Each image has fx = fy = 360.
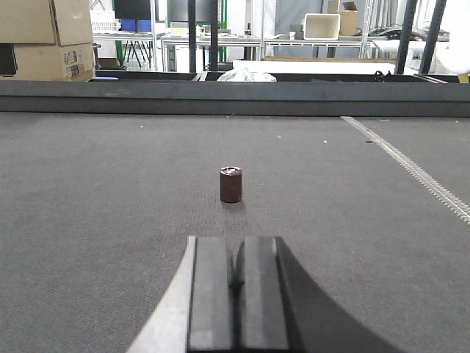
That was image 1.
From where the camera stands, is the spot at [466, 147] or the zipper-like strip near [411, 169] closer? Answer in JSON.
{"estimate": "zipper-like strip near [411, 169]"}
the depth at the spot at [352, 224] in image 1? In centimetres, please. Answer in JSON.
{"estimate_cm": 44.7}
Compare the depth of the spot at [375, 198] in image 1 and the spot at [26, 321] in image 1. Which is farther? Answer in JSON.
{"estimate": "spot at [375, 198] in image 1"}
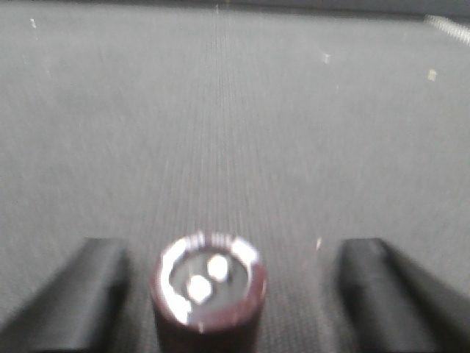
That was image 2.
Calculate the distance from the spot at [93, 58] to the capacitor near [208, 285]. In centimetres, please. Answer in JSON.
{"estimate_cm": 27.3}
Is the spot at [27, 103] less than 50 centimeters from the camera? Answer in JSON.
{"estimate": true}
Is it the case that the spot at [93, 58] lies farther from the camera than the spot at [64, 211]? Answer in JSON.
{"estimate": true}
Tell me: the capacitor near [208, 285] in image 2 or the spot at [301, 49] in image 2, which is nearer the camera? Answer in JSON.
{"estimate": "capacitor near [208, 285] in image 2"}
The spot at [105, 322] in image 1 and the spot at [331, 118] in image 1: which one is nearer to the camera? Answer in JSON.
{"estimate": "spot at [105, 322] in image 1"}
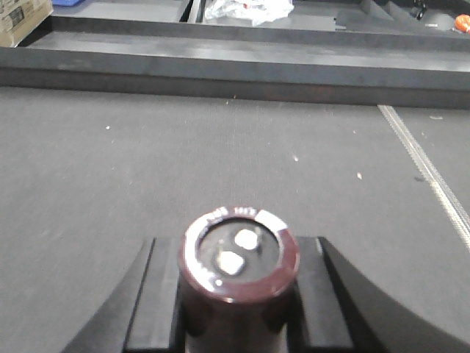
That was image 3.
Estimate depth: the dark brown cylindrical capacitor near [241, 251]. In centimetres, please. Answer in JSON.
{"estimate_cm": 9.3}
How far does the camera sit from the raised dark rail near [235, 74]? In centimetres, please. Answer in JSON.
{"estimate_cm": 69.5}
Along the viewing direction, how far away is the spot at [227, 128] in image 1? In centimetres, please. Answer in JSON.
{"estimate_cm": 79.6}
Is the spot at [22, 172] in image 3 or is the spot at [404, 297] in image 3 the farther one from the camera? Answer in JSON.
{"estimate": "spot at [22, 172] in image 3"}
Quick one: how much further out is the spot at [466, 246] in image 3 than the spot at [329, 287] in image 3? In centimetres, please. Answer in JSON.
{"estimate_cm": 37.7}
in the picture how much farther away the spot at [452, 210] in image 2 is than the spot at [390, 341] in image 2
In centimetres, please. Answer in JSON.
{"estimate_cm": 11.8}
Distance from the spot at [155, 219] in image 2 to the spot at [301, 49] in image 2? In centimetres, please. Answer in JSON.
{"estimate_cm": 27.6}
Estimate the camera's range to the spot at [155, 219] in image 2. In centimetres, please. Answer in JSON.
{"estimate_cm": 16.8}
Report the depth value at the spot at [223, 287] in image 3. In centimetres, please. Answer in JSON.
{"estimate_cm": 8.5}
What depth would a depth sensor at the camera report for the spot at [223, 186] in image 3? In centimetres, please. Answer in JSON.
{"estimate_cm": 51.2}
